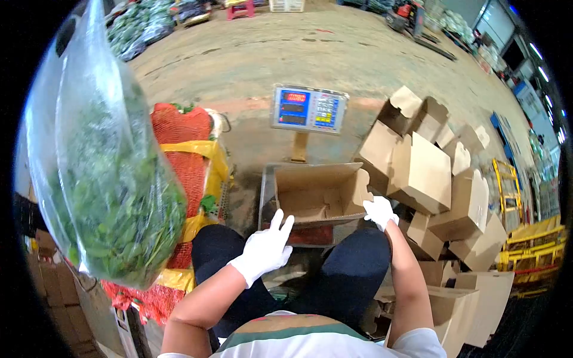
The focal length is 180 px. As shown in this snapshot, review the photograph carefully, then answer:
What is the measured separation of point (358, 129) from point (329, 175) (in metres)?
0.462

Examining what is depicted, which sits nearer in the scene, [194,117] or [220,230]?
[220,230]

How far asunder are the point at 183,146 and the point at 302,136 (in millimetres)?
469

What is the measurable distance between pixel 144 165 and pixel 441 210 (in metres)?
0.904

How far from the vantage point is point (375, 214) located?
16.89 inches

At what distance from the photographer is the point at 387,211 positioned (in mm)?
417

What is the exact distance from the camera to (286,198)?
68.7 cm

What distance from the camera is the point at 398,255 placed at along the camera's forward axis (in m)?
0.331

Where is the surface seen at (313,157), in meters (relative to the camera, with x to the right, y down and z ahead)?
(0.098, -0.118, 0.832)

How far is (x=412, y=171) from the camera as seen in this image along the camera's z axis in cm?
54.0

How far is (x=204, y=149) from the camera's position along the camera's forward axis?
0.440m

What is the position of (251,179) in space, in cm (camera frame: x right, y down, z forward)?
(-18.1, -1.7, 80.6)

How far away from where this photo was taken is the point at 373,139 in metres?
0.739

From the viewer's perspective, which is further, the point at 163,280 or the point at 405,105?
the point at 405,105

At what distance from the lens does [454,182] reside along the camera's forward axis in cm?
58.2

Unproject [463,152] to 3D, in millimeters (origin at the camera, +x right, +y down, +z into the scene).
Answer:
(886, -159, 625)

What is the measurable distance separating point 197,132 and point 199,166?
10.0 cm

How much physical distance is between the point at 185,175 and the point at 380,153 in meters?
0.726

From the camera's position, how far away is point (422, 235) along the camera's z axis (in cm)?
62.2

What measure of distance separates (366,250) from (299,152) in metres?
0.486
